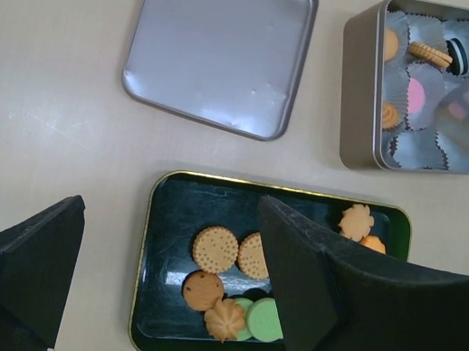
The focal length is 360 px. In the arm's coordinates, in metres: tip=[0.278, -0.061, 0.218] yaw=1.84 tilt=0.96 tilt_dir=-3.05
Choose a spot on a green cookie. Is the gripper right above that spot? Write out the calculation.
Green cookie: at (263, 323)
Where the gripper would land: (125, 192)
Gap right in the image ≈ 0.140 m
Gap up in the image ≈ -0.137 m
Image right, in the arm's axes = (cos(yaw), sin(yaw)) = (cos(1.84), sin(1.84)) = (-0.266, 0.964)
Image up, in the arm's axes = (-sin(yaw), cos(yaw)) = (-0.964, -0.266)
Move = gap right × image right + gap up × image up = 0.140 × (-0.266, 0.964) + (-0.137) × (-0.964, -0.266) = (0.095, 0.171) m
Target = tip + move = (0.278, -0.061) + (0.095, 0.171) = (0.373, 0.110) m
Length of the move = √(0.095² + 0.171²) = 0.196 m
Lined up (within 0.02 m)? 0.196 ≥ 0.02, so no
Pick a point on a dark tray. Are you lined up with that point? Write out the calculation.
Dark tray: at (188, 201)
Where the gripper would land: (125, 192)
Gap right in the image ≈ 0.064 m
Gap up in the image ≈ -0.010 m
Image right, in the arm's axes = (cos(yaw), sin(yaw)) = (cos(1.84), sin(1.84)) = (-0.266, 0.964)
Image up, in the arm's axes = (-sin(yaw), cos(yaw)) = (-0.964, -0.266)
Move = gap right × image right + gap up × image up = 0.064 × (-0.266, 0.964) + (-0.010) × (-0.964, -0.266) = (-0.007, 0.064) m
Target = tip + move = (0.278, -0.061) + (-0.007, 0.064) = (0.271, 0.003) m
Length of the move = √((-0.007)² + 0.064²) = 0.064 m
Lined up (within 0.02 m)? 0.064 ≥ 0.02, so no
